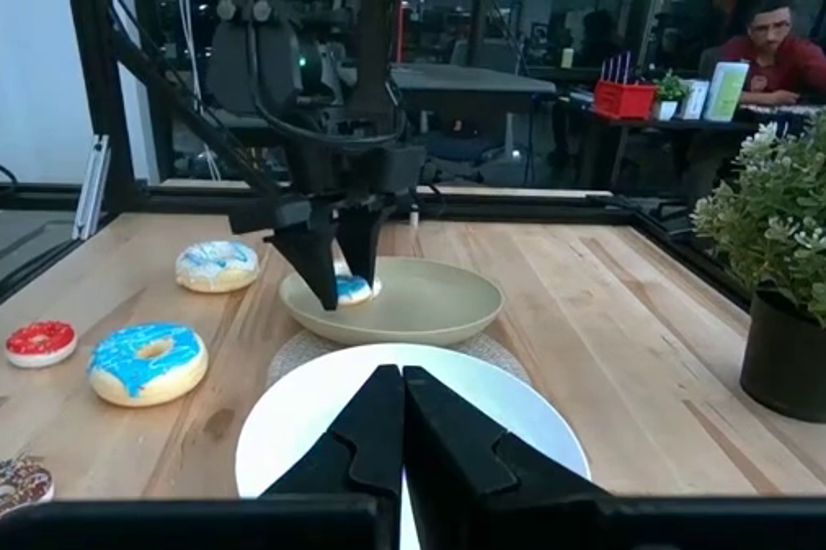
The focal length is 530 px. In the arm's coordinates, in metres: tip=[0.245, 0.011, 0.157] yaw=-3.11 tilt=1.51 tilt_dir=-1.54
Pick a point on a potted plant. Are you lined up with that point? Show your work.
Potted plant: pixel (782, 219)
Spot straight below the gripper: below the image
Error right in the image: about 0.250 m
Error up in the image: about 0.224 m
Image right, in the arm's axes = (cos(yaw), sin(yaw)) = (cos(-3.11), sin(-3.11)) = (-1.000, -0.032)
Image up, in the arm's axes = (-sin(yaw), cos(yaw)) = (0.032, -1.000)
Move = error right * image right + error up * image up = 0.250 * (-1.000, -0.032) + 0.224 * (0.032, -1.000) = (-0.243, -0.232) m
New position = tip + move = (0.245, 0.011) + (-0.243, -0.232) = (0.002, -0.221) m
Length of the move = sqrt((-0.243)^2 + (-0.232)^2) = 0.336 m
Lined up (within 0.02 m)? 0.336 >= 0.02, so no
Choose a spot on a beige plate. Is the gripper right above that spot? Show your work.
Beige plate: pixel (435, 307)
Spot straight below the gripper: below the image
Error right in the image: about 0.061 m
Error up in the image: about 0.352 m
Image right, in the arm's axes = (cos(yaw), sin(yaw)) = (cos(-3.11), sin(-3.11)) = (-1.000, -0.032)
Image up, in the arm's axes = (-sin(yaw), cos(yaw)) = (0.032, -1.000)
Move = error right * image right + error up * image up = 0.061 * (-1.000, -0.032) + 0.352 * (0.032, -1.000) = (-0.050, -0.354) m
New position = tip + move = (0.245, 0.011) + (-0.050, -0.354) = (0.195, -0.343) m
Length of the move = sqrt((-0.050)^2 + (-0.354)^2) = 0.358 m
Lined up (within 0.02 m)? 0.358 >= 0.02, so no
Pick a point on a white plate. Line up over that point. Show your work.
White plate: pixel (297, 408)
Spot straight below the gripper: below the image
Error right in the image: about -0.047 m
Error up in the image: about 0.185 m
Image right, in the arm's axes = (cos(yaw), sin(yaw)) = (cos(-3.11), sin(-3.11)) = (-1.000, -0.032)
Image up, in the arm's axes = (-sin(yaw), cos(yaw)) = (0.032, -1.000)
Move = error right * image right + error up * image up = -0.047 * (-1.000, -0.032) + 0.185 * (0.032, -1.000) = (0.053, -0.183) m
New position = tip + move = (0.245, 0.011) + (0.053, -0.183) = (0.298, -0.172) m
Length of the move = sqrt(0.053^2 + (-0.183)^2) = 0.191 m
Lined up before moving (within 0.02 m)? 0.191 >= 0.02, so no
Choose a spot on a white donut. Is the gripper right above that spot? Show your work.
White donut: pixel (217, 263)
Spot straight below the gripper: below the image
Error right in the image: about -0.149 m
Error up in the image: about 0.406 m
Image right, in the arm's axes = (cos(yaw), sin(yaw)) = (cos(-3.11), sin(-3.11)) = (-1.000, -0.032)
Image up, in the arm's axes = (-sin(yaw), cos(yaw)) = (0.032, -1.000)
Move = error right * image right + error up * image up = -0.149 * (-1.000, -0.032) + 0.406 * (0.032, -1.000) = (0.162, -0.401) m
New position = tip + move = (0.245, 0.011) + (0.162, -0.401) = (0.407, -0.390) m
Length of the move = sqrt(0.162^2 + (-0.401)^2) = 0.432 m
Lined up (within 0.02 m)? 0.432 >= 0.02, so no
